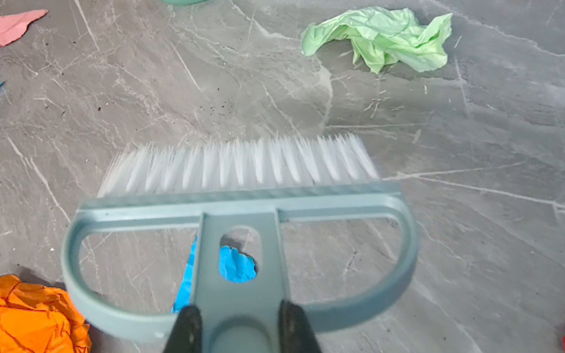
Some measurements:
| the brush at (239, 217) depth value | 0.118 m |
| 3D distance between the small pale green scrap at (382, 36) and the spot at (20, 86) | 0.353 m |
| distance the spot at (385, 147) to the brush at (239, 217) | 0.215 m |
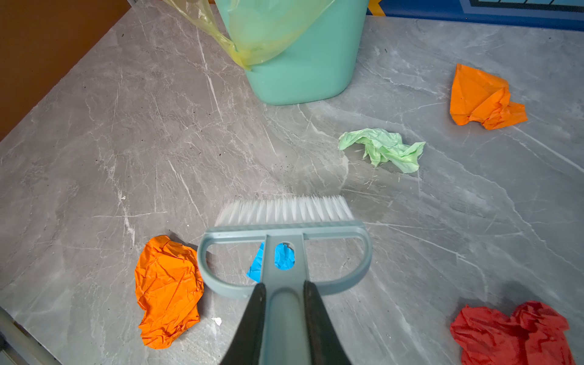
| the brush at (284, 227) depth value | 0.119 m |
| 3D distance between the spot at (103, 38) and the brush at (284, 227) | 0.786 m |
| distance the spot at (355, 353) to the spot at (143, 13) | 0.868 m |
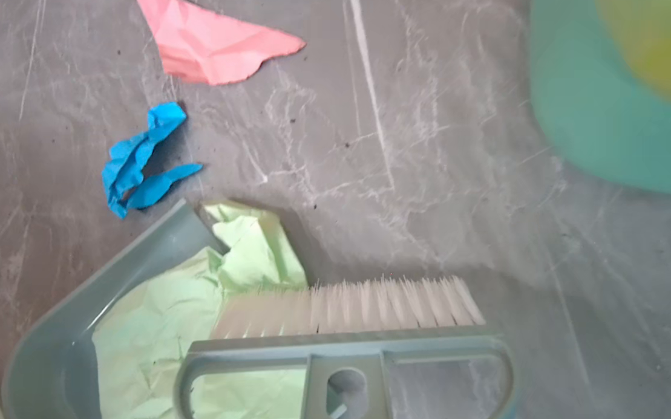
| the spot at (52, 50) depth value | 0.280 m |
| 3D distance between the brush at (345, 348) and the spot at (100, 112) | 0.226 m |
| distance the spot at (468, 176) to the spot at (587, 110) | 0.063 m |
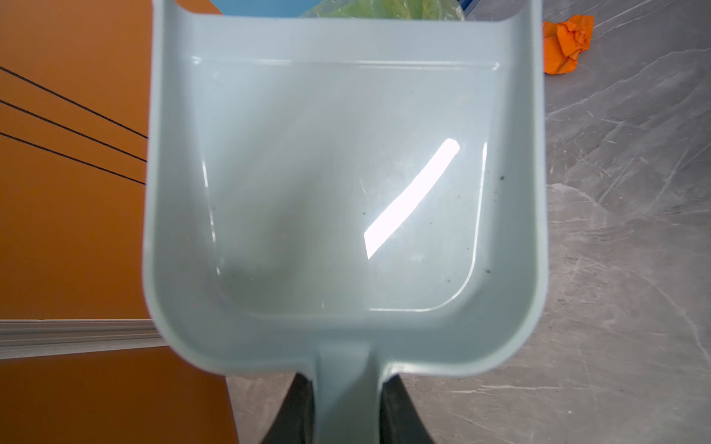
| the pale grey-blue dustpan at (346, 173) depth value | 0.096 m |
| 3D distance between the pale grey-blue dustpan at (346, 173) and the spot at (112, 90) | 0.417 m |
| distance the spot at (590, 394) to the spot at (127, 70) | 0.667 m |
